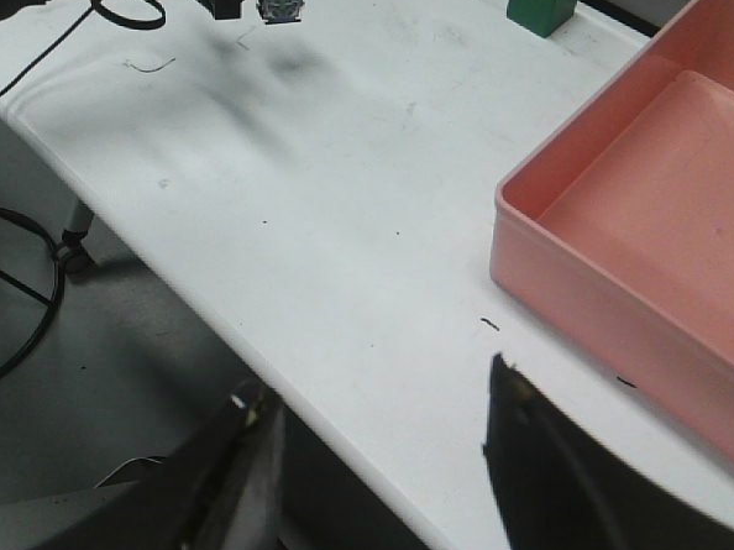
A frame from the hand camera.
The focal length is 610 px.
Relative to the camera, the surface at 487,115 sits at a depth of 21.2 inches.
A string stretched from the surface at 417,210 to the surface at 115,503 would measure 16.9 inches.
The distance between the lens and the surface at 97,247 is 52.8 inches.
